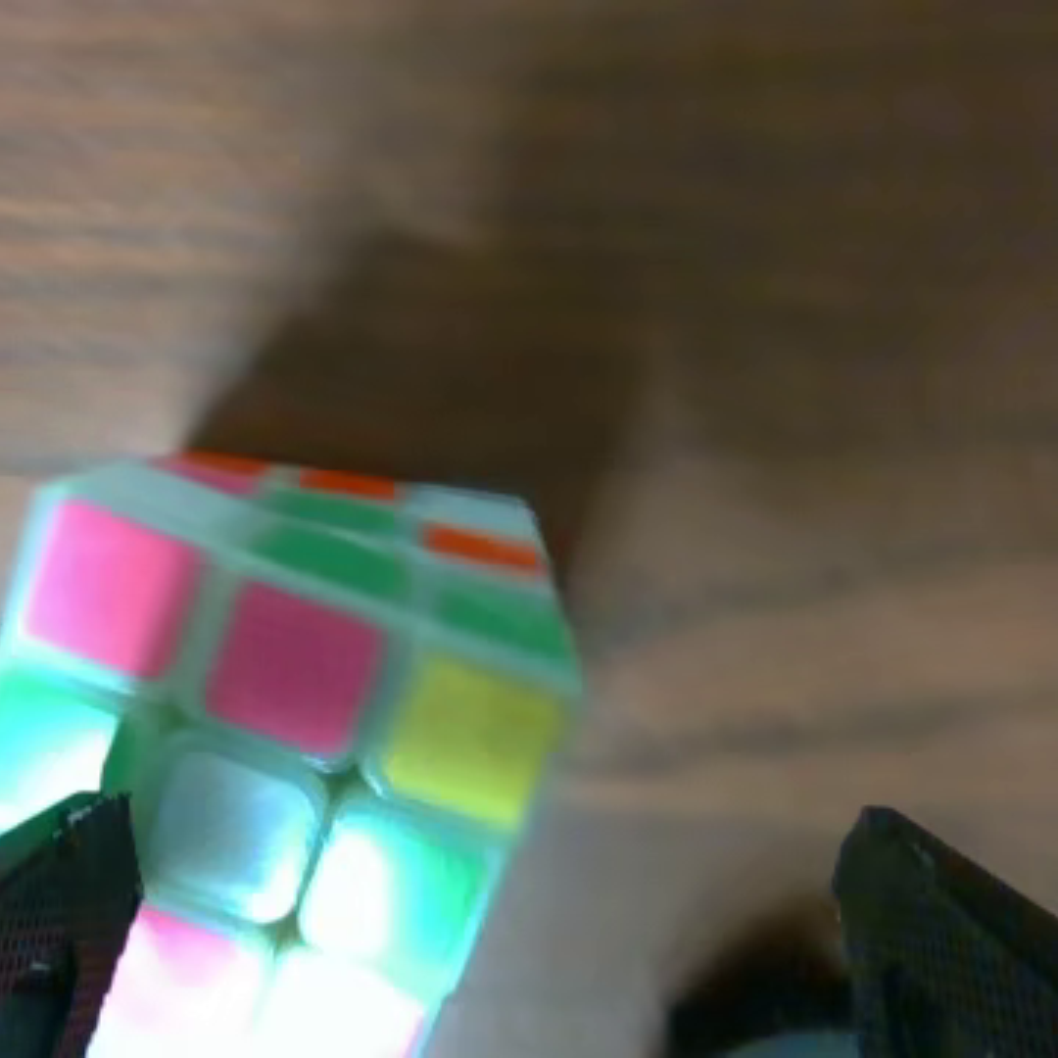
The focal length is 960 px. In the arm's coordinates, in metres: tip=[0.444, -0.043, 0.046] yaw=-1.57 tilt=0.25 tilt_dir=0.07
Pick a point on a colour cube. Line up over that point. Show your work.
Colour cube: at (283, 662)
Going straight down, the gripper lands at: (478, 855)
Gap right in the picture ≈ -0.020 m
Gap up in the picture ≈ 0.020 m
Picture right, in the arm's axes = (cos(yaw), sin(yaw)) = (cos(-1.57), sin(-1.57)) = (0.001, -1.000)
Picture up, in the arm's axes = (-sin(yaw), cos(yaw)) = (1.000, 0.001)
Move = gap right × picture right + gap up × picture up = -0.020 × (0.001, -1.000) + 0.020 × (1.000, 0.001) = (0.020, 0.020) m
New position = tip + move = (0.444, -0.043) + (0.020, 0.020) = (0.464, -0.023) m
Distance to move = √(0.020² + 0.020²) = 0.028 m
Lined up before moving (within 0.02 m)? 0.028 ≥ 0.02, so no
